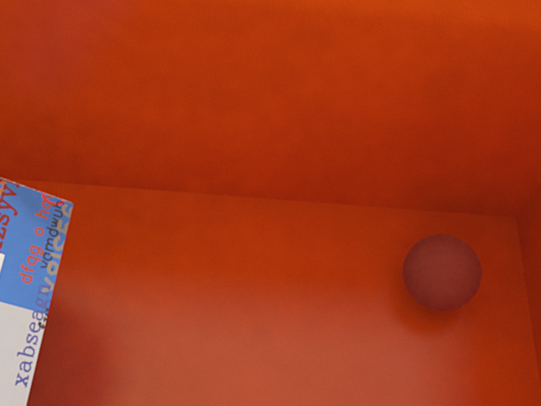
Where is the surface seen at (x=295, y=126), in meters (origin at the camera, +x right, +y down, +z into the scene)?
(0.012, -0.038, 0.347)

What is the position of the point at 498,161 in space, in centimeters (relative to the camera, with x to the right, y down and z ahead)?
(11.7, -2.1, 36.2)

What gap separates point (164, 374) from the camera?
350 mm

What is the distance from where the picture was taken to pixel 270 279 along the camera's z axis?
1.246 ft

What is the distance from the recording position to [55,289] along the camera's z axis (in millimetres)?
370

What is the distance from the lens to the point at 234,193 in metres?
0.40

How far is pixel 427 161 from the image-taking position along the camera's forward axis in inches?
14.39

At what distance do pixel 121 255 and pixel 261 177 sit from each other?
0.09 metres

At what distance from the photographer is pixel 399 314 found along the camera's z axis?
373mm

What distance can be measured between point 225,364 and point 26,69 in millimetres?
172

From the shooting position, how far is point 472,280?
0.35 m

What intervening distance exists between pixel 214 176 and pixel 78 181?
0.08 metres

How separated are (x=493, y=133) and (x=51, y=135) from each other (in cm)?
22.5

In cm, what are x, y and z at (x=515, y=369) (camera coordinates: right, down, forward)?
(12.6, 8.5, 36.1)

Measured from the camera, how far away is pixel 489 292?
15.08 inches

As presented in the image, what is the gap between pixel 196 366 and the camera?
353mm
